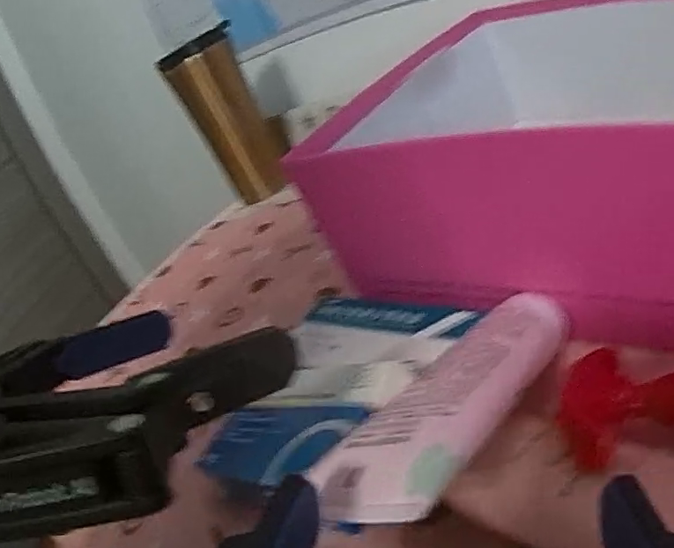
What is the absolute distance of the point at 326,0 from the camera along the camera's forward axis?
53.5 centimetres

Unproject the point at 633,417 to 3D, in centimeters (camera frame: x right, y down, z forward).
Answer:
(10.0, 4.8, 16.0)

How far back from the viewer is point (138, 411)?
0.390 ft

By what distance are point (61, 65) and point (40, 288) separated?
577 millimetres

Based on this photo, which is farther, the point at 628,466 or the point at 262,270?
the point at 262,270

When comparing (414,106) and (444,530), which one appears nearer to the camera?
(444,530)

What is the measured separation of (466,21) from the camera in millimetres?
382

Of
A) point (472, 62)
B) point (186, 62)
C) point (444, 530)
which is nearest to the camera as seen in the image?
point (444, 530)

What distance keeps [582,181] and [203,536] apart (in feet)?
0.719

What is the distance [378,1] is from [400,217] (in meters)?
0.358

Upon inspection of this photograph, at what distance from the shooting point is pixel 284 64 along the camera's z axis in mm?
638

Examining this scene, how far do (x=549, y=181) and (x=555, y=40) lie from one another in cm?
25.0

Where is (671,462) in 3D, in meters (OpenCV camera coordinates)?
(0.111, 0.062, 0.148)

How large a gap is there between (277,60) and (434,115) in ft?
1.172

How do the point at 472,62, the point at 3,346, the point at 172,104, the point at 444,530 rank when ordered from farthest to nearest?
1. the point at 3,346
2. the point at 172,104
3. the point at 472,62
4. the point at 444,530

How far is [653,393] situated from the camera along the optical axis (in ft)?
0.500

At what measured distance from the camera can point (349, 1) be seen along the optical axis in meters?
0.517

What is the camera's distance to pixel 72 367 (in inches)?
7.96

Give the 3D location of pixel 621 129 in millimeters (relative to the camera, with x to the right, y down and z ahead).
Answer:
(83, -47, 144)

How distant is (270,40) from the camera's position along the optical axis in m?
0.626

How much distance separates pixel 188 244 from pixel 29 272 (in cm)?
97.8

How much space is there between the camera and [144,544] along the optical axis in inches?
9.57

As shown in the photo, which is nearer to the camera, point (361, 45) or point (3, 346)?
point (361, 45)
